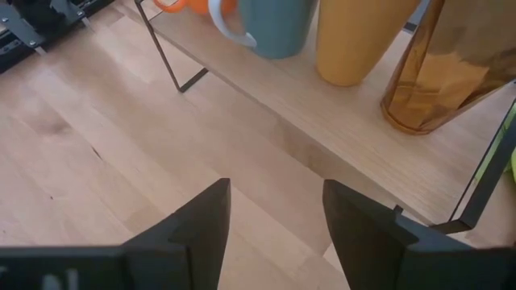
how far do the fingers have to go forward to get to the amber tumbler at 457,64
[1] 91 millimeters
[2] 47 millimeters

1

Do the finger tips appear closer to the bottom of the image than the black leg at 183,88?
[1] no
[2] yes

2

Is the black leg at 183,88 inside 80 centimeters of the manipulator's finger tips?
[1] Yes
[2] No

1

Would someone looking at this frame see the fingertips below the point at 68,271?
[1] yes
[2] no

2

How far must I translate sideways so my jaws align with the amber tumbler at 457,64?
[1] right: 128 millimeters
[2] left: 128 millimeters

1

